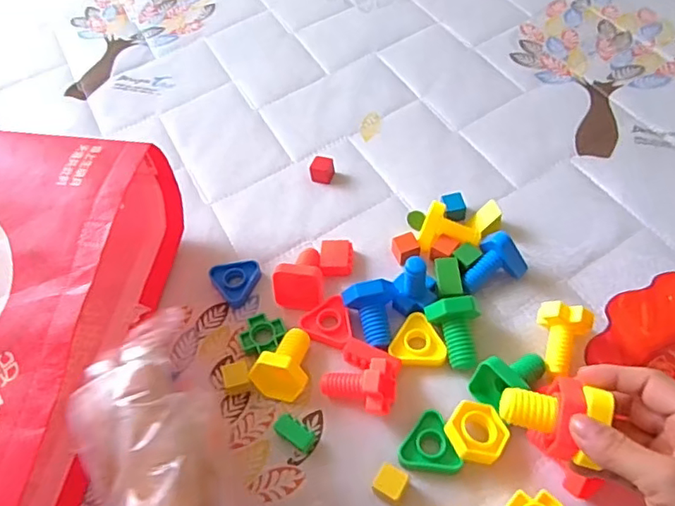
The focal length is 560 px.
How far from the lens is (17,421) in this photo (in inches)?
14.49

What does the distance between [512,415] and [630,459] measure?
0.065 metres

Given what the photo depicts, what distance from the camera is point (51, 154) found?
459 mm

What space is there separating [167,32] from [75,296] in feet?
1.596

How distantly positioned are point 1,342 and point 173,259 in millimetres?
173

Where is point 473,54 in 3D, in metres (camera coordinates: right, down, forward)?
(0.167, -0.244, 0.685)

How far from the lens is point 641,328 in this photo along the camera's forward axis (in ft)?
1.485

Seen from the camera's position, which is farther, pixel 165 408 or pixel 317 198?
pixel 317 198

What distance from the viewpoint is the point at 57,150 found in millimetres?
462

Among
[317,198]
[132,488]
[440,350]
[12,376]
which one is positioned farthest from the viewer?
[317,198]

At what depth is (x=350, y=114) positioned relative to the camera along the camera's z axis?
0.646 metres

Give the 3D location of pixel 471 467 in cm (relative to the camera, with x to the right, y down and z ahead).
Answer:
(9.7, 15.6, 40.4)

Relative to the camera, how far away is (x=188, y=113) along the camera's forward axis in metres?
0.670

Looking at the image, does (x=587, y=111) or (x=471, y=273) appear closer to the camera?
(x=471, y=273)

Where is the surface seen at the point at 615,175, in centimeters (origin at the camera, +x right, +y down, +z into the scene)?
(27.9, -7.8, 55.8)

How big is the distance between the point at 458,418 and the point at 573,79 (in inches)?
17.15

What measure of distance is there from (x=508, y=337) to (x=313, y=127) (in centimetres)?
32.3

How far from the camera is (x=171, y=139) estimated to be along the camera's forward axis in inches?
25.37

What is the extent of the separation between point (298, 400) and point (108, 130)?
414 mm

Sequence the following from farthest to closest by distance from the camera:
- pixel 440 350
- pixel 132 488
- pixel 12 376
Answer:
pixel 440 350, pixel 12 376, pixel 132 488

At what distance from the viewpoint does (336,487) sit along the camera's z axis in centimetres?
40.6

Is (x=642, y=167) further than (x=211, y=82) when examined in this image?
No

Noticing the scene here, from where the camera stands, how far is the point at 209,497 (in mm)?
307
